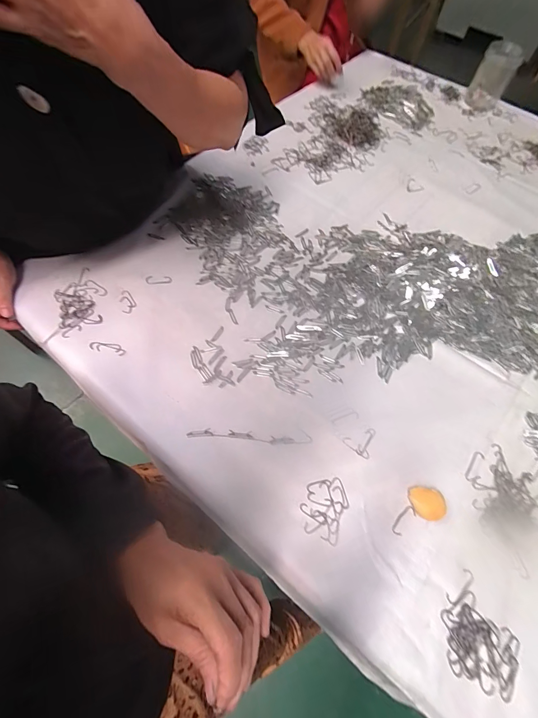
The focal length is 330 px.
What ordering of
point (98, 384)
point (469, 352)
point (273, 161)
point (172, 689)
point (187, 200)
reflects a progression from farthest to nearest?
point (273, 161) → point (187, 200) → point (469, 352) → point (98, 384) → point (172, 689)

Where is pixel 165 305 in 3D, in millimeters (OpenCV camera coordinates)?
(-174, -90, 551)

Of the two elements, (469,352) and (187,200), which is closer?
(469,352)

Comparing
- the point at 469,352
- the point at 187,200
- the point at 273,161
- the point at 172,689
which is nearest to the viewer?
the point at 172,689

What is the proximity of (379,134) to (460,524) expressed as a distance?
0.851 meters

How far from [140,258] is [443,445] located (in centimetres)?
58.0

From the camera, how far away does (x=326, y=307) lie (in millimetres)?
563

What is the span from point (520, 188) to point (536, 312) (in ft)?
1.161

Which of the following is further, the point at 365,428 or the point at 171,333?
the point at 171,333

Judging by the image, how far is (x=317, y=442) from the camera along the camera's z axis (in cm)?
46.0

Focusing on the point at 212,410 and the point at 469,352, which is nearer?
the point at 212,410

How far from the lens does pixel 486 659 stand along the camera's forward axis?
36.0 centimetres

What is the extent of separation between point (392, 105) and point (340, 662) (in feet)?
5.363

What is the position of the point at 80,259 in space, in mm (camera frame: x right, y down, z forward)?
(-332, -175, 574)

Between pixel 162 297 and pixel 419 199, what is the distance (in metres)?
0.580

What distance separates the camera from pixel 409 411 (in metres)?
0.487

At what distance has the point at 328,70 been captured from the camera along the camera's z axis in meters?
0.648

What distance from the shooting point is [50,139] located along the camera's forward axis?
360 mm

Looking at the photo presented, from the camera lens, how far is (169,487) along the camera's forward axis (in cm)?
49.2

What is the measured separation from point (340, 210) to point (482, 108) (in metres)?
0.609

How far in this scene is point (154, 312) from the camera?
542 millimetres

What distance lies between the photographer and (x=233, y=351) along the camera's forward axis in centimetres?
51.6

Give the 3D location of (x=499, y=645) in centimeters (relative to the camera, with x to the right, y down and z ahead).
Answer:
(25.9, 32.2, 36.7)
